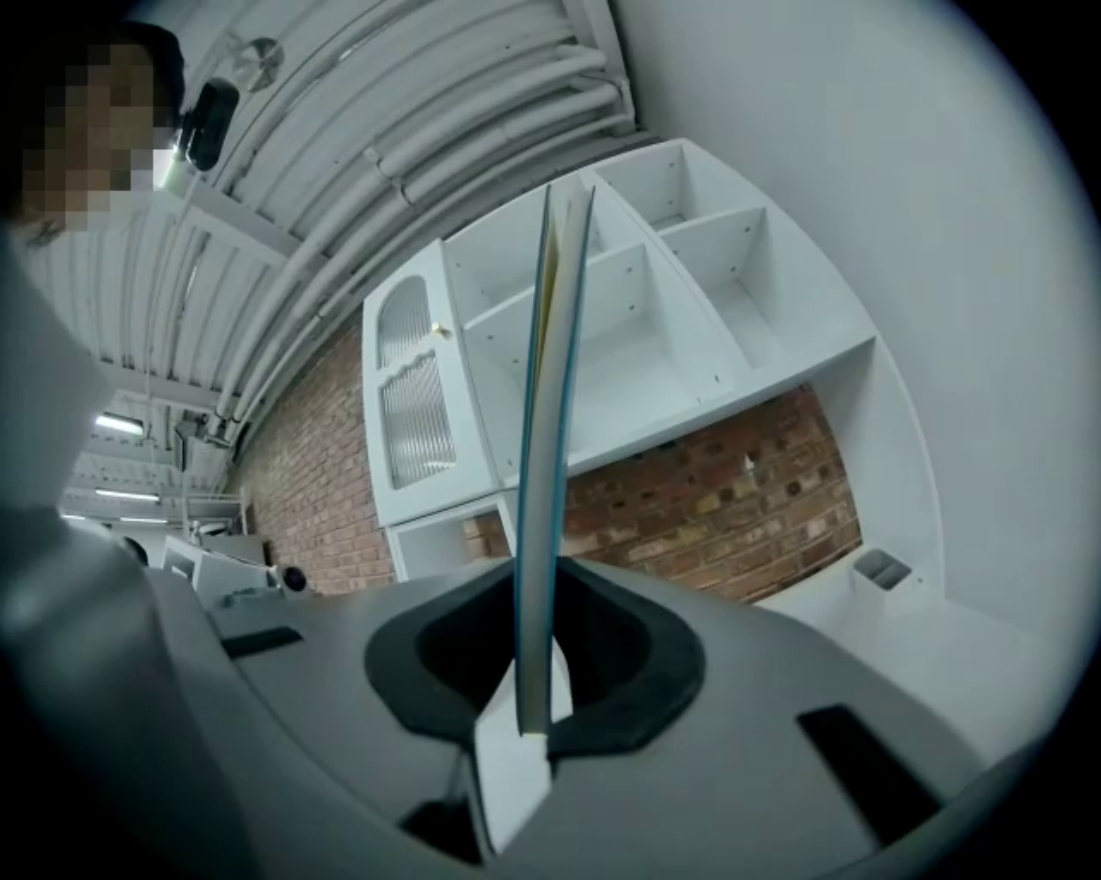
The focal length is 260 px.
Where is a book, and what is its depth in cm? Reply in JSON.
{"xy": [563, 310], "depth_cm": 8.6}
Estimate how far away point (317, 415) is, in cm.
119.9
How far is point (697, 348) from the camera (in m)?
0.404
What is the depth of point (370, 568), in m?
0.893
